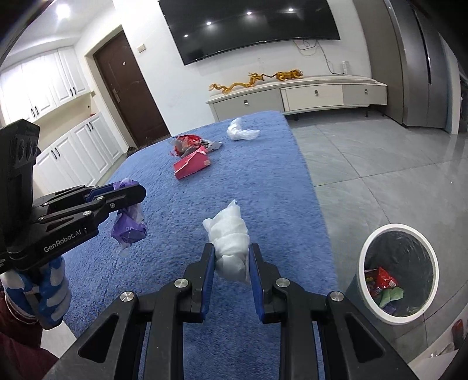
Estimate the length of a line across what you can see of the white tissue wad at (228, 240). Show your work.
True size ≈ 5.4 cm
Edge pixels: (220, 211), (241, 282)
Size in pixels = sqrt((241 - 220)^2 + (282 - 211)^2) = 74 px
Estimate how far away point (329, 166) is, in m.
0.921
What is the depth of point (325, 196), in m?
0.780
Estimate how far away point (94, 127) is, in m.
1.834
